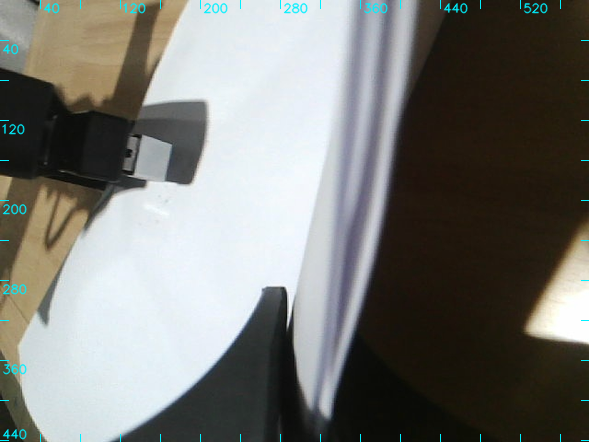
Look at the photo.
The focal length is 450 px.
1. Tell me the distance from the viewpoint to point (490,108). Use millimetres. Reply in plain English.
127 millimetres.
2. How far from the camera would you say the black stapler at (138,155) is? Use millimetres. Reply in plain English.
It's roughly 188 millimetres from the lens.
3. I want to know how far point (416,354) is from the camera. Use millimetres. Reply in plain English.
Roughly 129 millimetres from the viewpoint.
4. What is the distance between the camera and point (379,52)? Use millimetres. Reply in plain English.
168 millimetres from the camera.
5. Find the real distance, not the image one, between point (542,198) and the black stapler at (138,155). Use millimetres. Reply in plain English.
My estimate is 148 millimetres.
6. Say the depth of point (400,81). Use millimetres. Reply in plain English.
Around 162 millimetres.
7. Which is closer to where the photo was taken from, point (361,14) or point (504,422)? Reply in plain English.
Point (504,422) is closer to the camera.
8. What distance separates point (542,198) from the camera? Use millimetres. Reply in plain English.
The depth is 115 millimetres.
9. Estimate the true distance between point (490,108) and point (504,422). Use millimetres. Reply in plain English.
I get 81 millimetres.
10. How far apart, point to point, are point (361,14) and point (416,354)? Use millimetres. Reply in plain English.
Approximately 133 millimetres.
